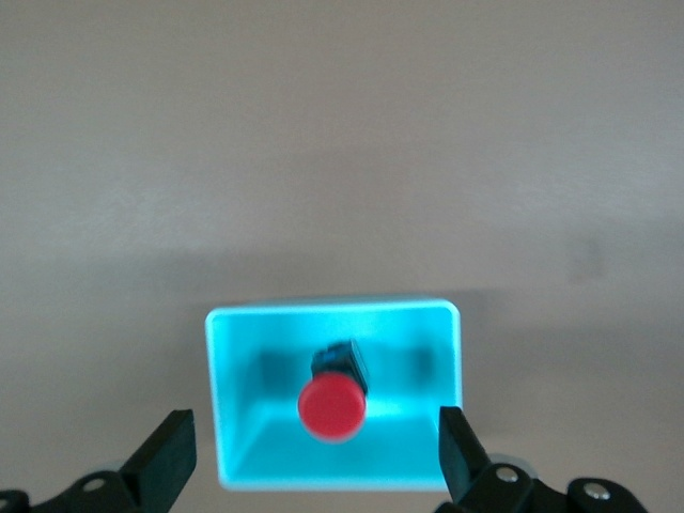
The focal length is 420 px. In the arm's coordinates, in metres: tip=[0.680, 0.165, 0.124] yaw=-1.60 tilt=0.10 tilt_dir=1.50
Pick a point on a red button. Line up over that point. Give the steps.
Red button: pixel (331, 405)
Spot straight below the gripper: (350, 329)
Offset right in the image ≈ -0.004 m
Offset up in the image ≈ -0.024 m
Image right, in the arm's axes = (cos(yaw), sin(yaw)) = (cos(-1.60), sin(-1.60)) = (-0.029, -1.000)
Image up, in the arm's axes = (-sin(yaw), cos(yaw)) = (1.000, -0.029)
Move = offset right × image right + offset up × image up = -0.004 × (-0.029, -1.000) + (-0.024) × (1.000, -0.029) = (-0.024, 0.005) m
Goal = tip + move = (0.680, 0.165) + (-0.024, 0.005) = (0.656, 0.170) m
Length of the move = √((-0.024)² + 0.005²) = 0.025 m
Lined up already (within 0.02 m)? 0.025 ≥ 0.02, so no
